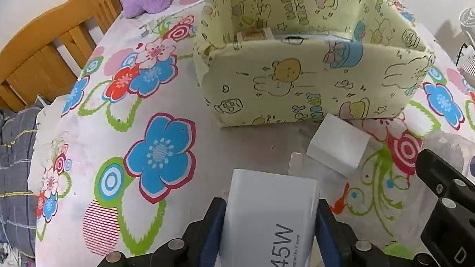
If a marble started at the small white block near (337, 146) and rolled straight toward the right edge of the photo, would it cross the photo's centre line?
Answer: no
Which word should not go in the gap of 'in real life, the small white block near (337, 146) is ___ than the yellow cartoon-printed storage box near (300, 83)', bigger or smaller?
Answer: bigger
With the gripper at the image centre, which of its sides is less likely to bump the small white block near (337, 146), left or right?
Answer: left
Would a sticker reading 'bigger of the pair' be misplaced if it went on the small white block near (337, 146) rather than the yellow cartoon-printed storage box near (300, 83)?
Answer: yes
